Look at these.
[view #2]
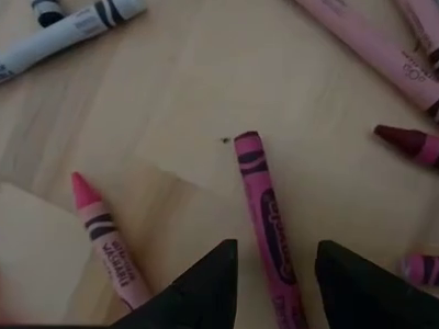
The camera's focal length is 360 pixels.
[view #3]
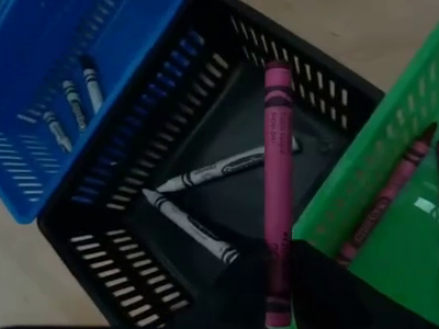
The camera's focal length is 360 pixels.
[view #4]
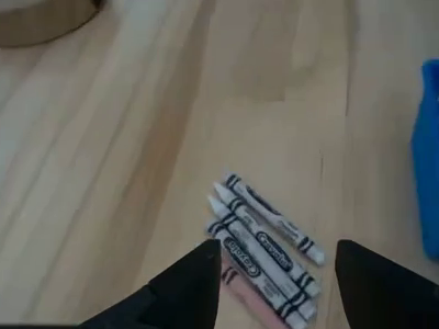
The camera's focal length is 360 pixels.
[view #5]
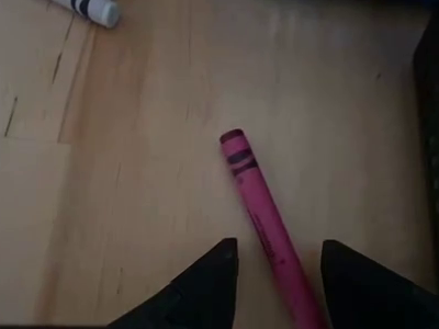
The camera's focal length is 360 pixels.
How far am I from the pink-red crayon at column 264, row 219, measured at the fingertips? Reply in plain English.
Straight-line range from the fingertips to the pink-red crayon at column 264, row 219: 0.5 in.
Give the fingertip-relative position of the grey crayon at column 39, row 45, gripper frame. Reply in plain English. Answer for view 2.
The gripper-frame move from the fingertips to the grey crayon at column 39, row 45 is 3.1 in left, 2.5 in up and 1.2 in forward.
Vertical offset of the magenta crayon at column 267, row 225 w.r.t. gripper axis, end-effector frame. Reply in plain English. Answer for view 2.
In the wrist camera image, the vertical offset of the magenta crayon at column 267, row 225 from the gripper's pointing line is 0.4 in up.
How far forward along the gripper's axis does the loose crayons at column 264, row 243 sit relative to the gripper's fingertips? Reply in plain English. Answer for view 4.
Ignoring sideways offset, the loose crayons at column 264, row 243 are ahead of the fingertips along the tool axis by 3.4 in.
